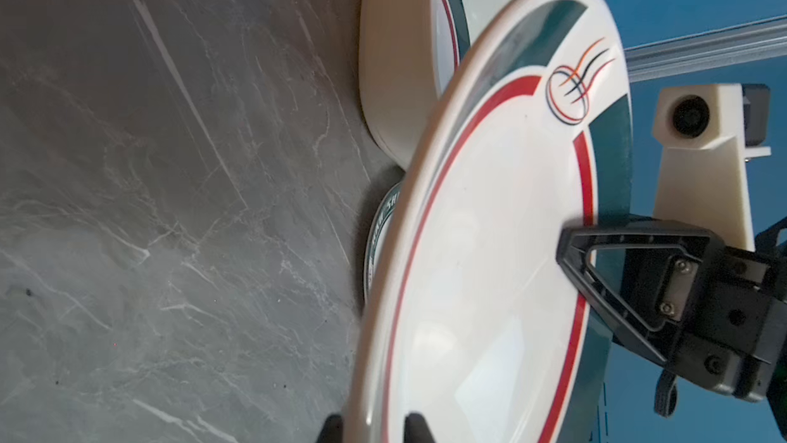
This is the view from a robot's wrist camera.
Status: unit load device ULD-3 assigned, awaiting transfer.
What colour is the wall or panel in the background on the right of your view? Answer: It is blue.
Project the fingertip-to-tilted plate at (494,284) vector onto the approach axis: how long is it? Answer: 2.6in
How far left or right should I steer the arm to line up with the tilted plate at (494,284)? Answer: Right 1.8in
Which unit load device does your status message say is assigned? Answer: ULD-3
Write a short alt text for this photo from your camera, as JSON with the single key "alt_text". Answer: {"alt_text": "A white plate with a red and teal border held up by a black robotic gripper, beside a grey marbled surface."}
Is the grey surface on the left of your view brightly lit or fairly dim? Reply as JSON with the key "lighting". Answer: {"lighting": "fairly dim"}
